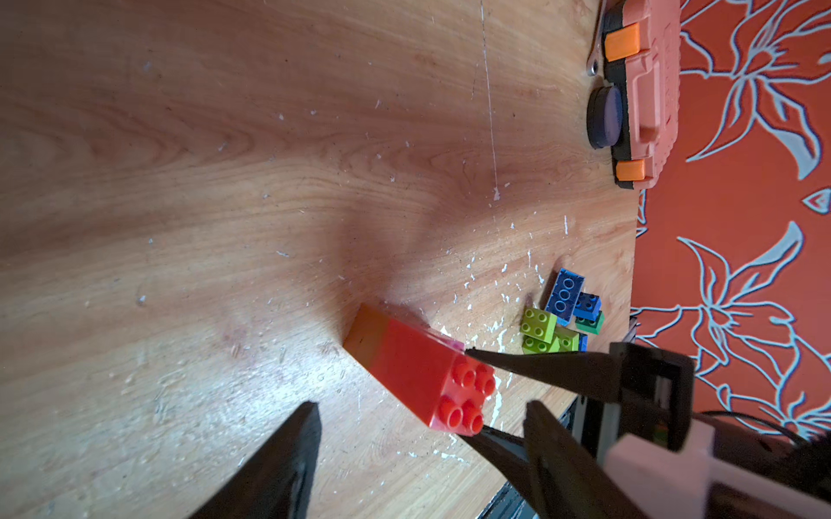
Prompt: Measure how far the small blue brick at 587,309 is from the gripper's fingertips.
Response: roughly 12.8 inches

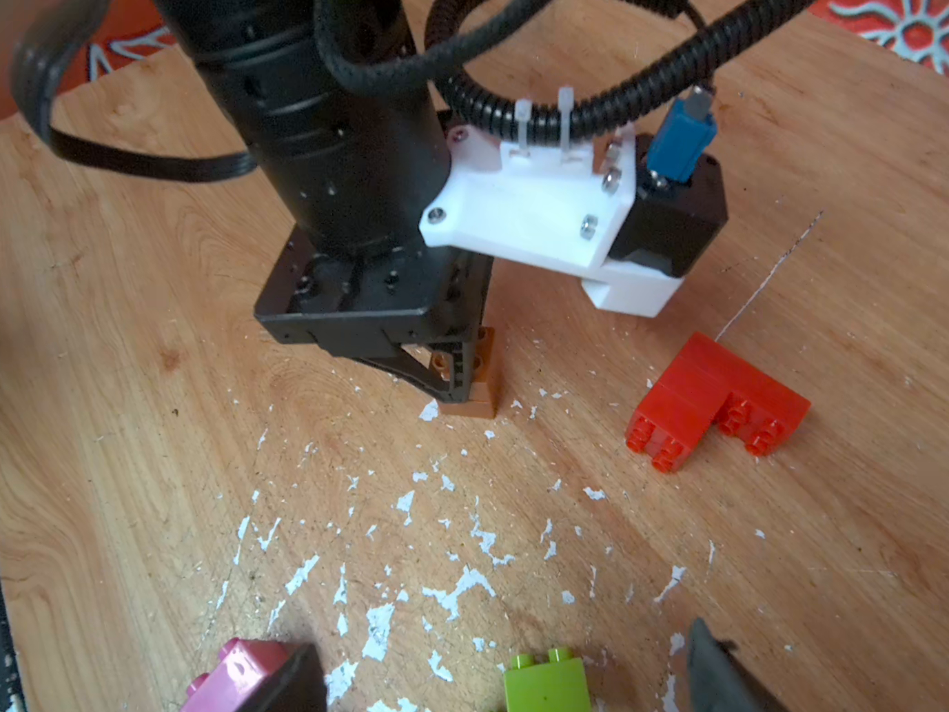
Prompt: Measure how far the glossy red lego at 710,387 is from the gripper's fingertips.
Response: roughly 7.1 inches

